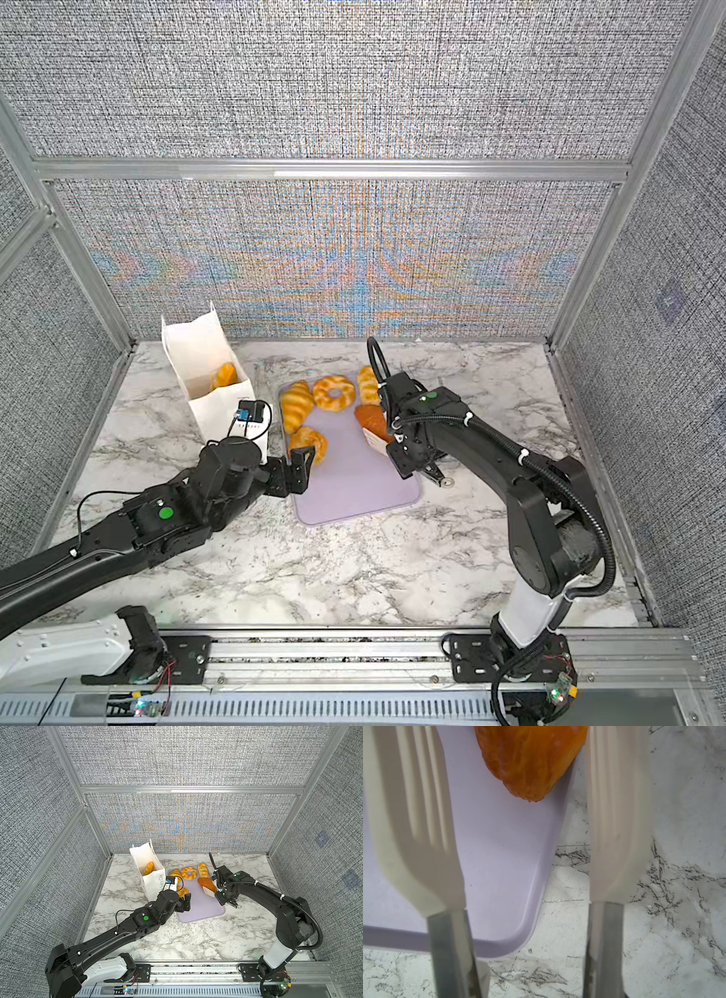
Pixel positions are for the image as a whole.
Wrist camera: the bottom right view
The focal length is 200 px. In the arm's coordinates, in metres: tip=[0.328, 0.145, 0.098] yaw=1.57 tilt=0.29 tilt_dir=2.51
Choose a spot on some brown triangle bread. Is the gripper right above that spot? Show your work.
Brown triangle bread: at (532, 743)
Going straight down, the gripper lands at: (518, 902)
Error right in the picture ≈ 0.006 m
Error up in the picture ≈ 0.104 m
Picture right, in the arm's axes = (cos(yaw), sin(yaw)) = (cos(1.57), sin(1.57)) = (0.001, 1.000)
Picture up, in the arm's axes = (-sin(yaw), cos(yaw)) = (-1.000, 0.001)
Move = error right × picture right + error up × picture up = 0.006 × (0.001, 1.000) + 0.104 × (-1.000, 0.001) = (-0.104, 0.006) m
Goal = tip + move = (0.328, 0.145) + (-0.104, 0.006) = (0.224, 0.151) m
Length of the move = √((-0.104)² + 0.006²) = 0.104 m
Lined up (within 0.02 m)? 0.104 ≥ 0.02, so no
